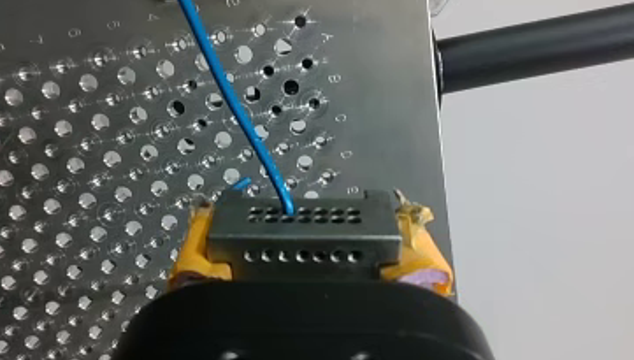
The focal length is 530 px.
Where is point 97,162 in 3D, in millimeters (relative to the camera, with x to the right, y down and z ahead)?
(-117, -9, 282)

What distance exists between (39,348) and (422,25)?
284mm

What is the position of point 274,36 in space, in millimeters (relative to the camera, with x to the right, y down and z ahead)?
(-22, -76, 281)

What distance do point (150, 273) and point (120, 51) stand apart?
12.3 cm

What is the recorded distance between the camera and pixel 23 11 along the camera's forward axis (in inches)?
10.37

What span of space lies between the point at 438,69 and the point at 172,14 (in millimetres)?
144

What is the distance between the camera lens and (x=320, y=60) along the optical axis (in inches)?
11.22

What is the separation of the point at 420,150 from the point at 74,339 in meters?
0.228

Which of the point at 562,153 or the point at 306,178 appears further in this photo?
the point at 562,153

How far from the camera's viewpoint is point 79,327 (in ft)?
0.991

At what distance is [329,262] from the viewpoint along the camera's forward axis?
122 mm

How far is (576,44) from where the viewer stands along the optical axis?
30.4 centimetres

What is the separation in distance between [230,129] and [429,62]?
0.367 feet

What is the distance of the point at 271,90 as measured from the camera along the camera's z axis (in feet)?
0.947

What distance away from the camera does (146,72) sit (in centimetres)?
27.2

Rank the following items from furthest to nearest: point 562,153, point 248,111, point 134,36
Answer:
point 562,153 > point 248,111 > point 134,36

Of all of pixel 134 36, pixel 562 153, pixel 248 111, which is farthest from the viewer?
pixel 562 153

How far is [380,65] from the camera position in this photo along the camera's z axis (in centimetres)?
28.6

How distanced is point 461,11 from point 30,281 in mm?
289

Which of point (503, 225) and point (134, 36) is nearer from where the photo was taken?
point (134, 36)

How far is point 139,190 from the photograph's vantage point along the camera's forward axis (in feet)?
0.946

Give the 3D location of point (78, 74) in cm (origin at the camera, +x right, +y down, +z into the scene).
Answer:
(-12.1, -5.3, 26.9)

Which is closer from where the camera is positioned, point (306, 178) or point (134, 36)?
point (134, 36)
